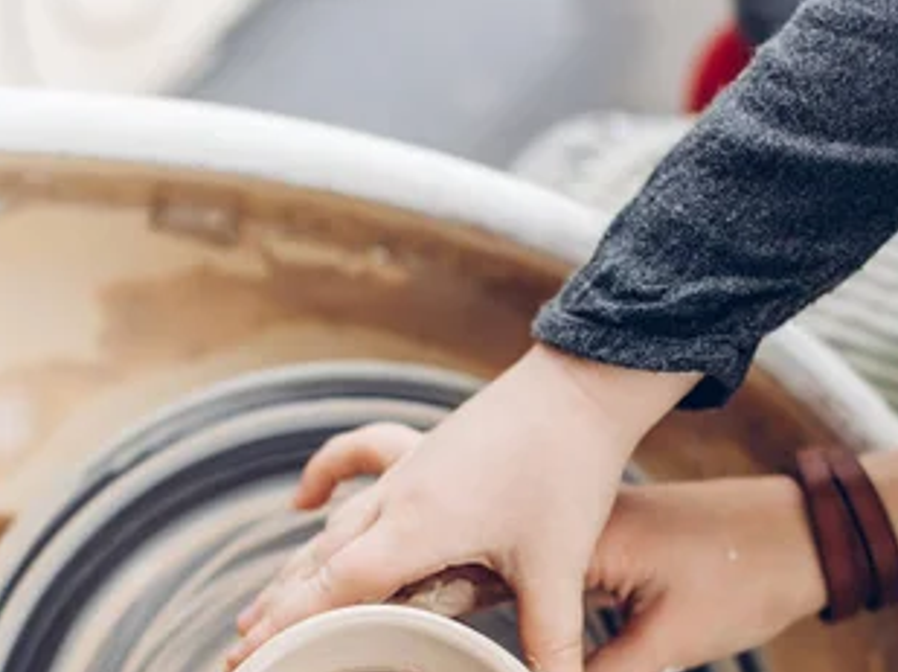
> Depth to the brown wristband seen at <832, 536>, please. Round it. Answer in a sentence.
From the viewpoint of this photo, the brown wristband seen at <832, 536> is 31 in away.
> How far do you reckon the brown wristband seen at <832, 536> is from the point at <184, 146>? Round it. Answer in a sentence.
The distance separating the brown wristband seen at <832, 536> and the point at <184, 146> is roughly 10 in.
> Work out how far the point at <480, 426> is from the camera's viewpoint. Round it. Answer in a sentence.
The point at <480, 426> sits 29 in from the camera.
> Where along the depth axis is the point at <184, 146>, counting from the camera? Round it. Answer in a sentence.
Seen from the camera, the point at <184, 146> lies at a depth of 31 in.
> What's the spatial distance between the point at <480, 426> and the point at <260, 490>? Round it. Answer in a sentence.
Taking depth into account, the point at <480, 426> and the point at <260, 490> are 5 in apart.
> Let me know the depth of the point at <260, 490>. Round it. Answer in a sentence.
The depth of the point at <260, 490> is 33 in.
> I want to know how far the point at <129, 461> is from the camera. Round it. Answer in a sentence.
From the lens, the point at <129, 461> is about 33 in away.
